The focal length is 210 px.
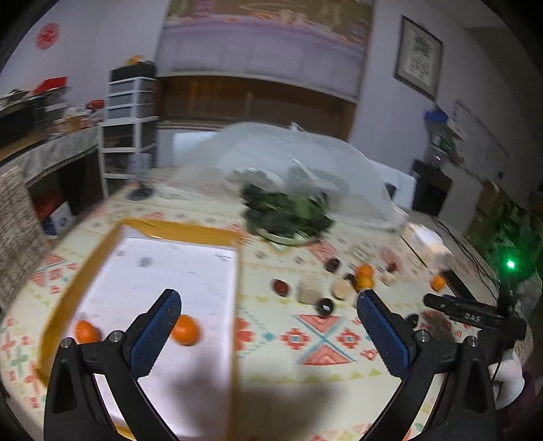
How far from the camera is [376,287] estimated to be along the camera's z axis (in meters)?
0.343

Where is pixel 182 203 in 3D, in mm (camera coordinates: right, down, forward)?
(-213, -66, 476)

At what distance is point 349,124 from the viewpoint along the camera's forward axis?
1317mm

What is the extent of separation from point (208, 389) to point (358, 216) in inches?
20.71

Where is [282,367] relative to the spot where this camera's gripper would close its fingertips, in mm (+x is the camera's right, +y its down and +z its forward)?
(15, 124, 72)

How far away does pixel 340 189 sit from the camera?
1.756 feet

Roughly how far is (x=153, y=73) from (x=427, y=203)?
7.575 feet

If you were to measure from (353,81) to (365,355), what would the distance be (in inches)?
62.76

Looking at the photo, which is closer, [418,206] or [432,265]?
[432,265]

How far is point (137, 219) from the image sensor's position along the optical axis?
317 mm

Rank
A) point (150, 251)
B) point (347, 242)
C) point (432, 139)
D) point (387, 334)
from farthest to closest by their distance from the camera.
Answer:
point (432, 139) → point (347, 242) → point (150, 251) → point (387, 334)

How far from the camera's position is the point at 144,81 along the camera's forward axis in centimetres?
93.8

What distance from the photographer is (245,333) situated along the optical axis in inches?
9.30

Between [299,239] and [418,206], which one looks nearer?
[299,239]

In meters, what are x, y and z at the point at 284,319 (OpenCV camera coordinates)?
(0.021, 0.121, 0.264)

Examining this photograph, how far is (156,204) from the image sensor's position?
0.451 metres

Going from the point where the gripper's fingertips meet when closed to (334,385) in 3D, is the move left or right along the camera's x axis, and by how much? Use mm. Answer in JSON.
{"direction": "right", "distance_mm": 77}

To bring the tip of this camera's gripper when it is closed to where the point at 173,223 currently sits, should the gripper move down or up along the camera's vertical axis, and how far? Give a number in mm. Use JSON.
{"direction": "up", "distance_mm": 46}

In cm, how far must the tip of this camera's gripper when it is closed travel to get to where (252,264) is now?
21.8

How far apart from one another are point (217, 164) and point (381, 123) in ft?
4.519

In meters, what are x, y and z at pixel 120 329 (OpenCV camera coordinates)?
(-0.189, 0.126, 0.191)

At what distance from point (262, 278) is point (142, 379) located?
0.230 meters

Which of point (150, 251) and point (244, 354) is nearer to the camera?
point (244, 354)

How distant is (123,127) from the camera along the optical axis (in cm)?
102.9

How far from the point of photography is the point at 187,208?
1.504 ft

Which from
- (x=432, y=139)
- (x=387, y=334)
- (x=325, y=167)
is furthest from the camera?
(x=432, y=139)

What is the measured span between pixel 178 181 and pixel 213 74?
1106 millimetres
